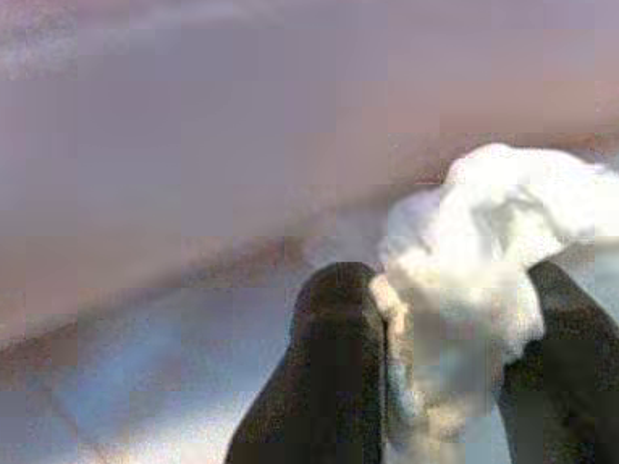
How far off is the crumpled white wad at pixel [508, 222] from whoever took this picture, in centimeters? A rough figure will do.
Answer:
About 8 centimeters from the camera.
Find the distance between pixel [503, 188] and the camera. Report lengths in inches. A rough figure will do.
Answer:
3 inches or so.
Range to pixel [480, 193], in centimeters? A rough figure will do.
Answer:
8 centimeters.
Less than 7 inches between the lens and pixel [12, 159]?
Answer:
yes
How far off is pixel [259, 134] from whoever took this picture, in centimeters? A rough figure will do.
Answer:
9 centimeters or so.
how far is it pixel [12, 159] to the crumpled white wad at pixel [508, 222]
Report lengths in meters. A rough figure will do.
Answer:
My estimate is 0.06 meters.
